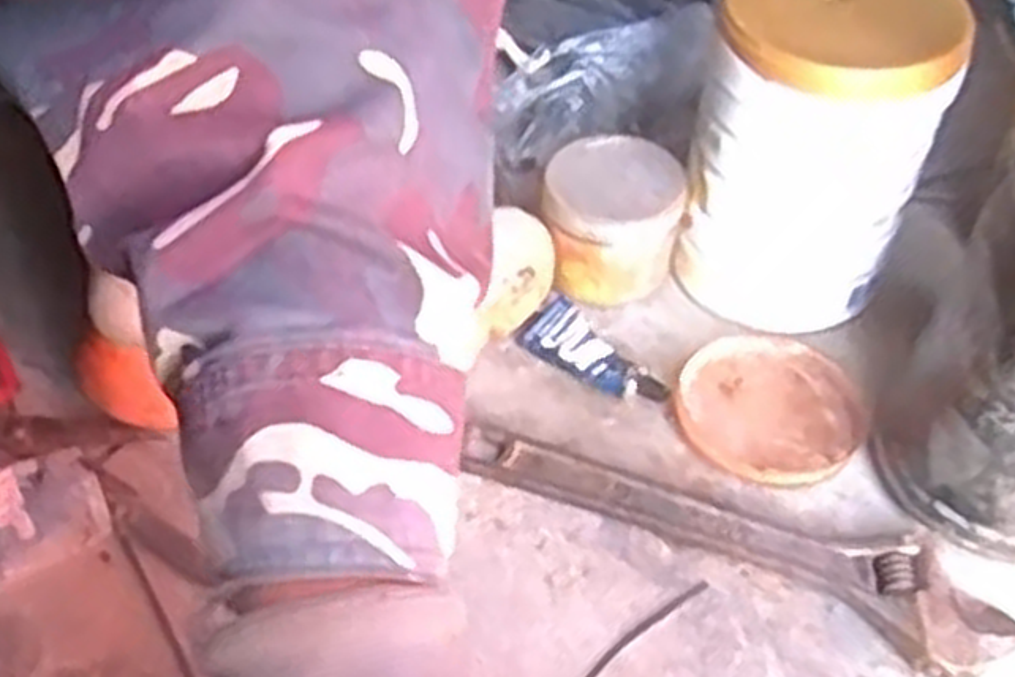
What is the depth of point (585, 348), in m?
0.708
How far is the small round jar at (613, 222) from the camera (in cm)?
74.4
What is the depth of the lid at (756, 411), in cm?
69.0
